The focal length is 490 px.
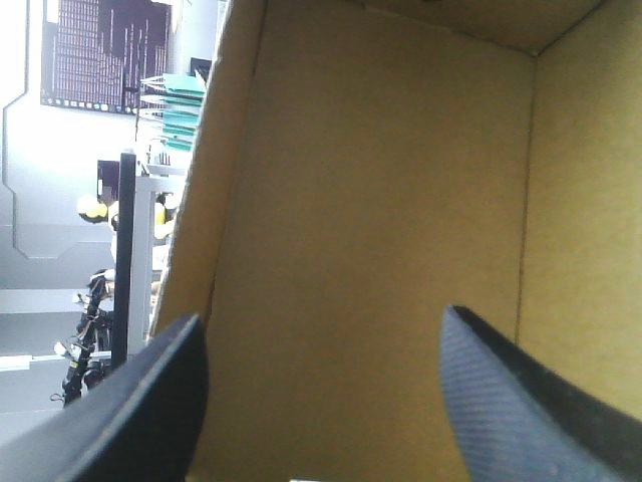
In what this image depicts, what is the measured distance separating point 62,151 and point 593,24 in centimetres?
528.1

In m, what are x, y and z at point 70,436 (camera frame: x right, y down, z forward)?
(-0.034, 0.031, 0.070)

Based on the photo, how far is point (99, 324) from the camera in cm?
203.2

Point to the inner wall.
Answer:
(381, 201)

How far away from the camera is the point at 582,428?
0.069 meters

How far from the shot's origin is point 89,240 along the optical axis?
483.0 cm

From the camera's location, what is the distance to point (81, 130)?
4.877 meters

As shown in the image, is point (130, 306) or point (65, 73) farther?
point (65, 73)

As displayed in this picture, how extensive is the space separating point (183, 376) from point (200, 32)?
403.0 cm

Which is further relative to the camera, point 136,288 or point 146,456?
point 136,288

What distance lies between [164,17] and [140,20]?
22.1cm

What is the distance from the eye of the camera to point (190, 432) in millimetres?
106

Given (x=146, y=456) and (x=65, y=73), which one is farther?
(x=65, y=73)

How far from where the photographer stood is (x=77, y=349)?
185.5 centimetres

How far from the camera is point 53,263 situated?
15.573 feet

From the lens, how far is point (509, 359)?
0.090 meters

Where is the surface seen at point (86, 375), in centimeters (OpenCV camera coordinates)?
(-85.2, 58.8, 185.4)

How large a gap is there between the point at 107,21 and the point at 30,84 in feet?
3.158
